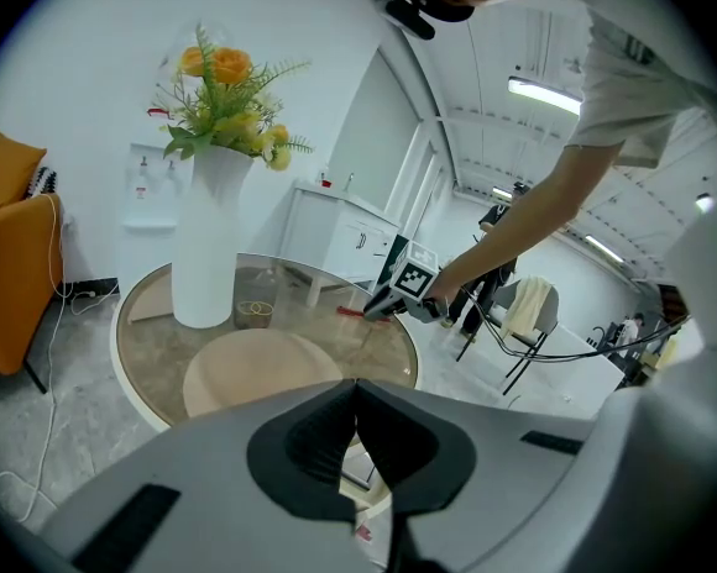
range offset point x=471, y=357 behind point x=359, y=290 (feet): 3
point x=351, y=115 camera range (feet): 4
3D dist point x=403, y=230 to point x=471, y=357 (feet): 9
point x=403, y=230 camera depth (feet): 12
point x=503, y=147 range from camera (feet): 7
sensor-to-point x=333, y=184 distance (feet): 5
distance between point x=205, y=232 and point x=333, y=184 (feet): 6
